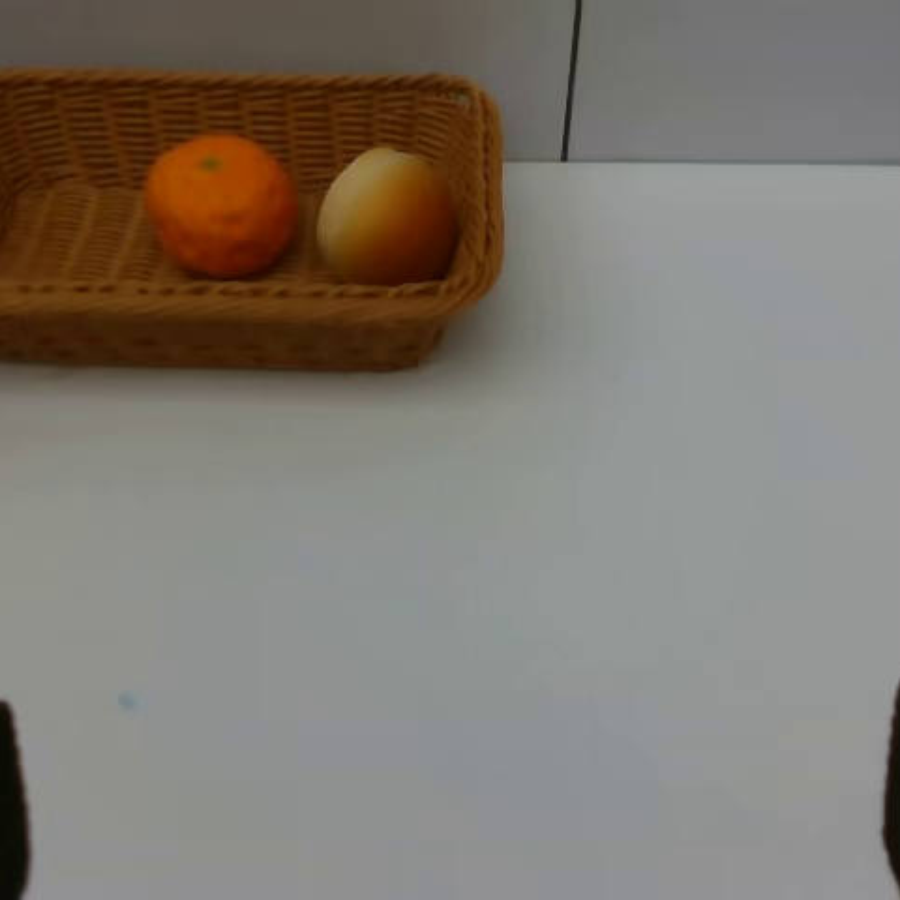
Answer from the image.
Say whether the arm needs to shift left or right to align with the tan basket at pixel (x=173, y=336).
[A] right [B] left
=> B
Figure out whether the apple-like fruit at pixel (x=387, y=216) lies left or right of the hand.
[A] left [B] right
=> A
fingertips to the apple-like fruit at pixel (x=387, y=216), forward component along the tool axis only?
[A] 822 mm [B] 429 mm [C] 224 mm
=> B
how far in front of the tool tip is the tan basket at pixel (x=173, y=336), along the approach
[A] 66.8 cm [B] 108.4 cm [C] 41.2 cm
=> C
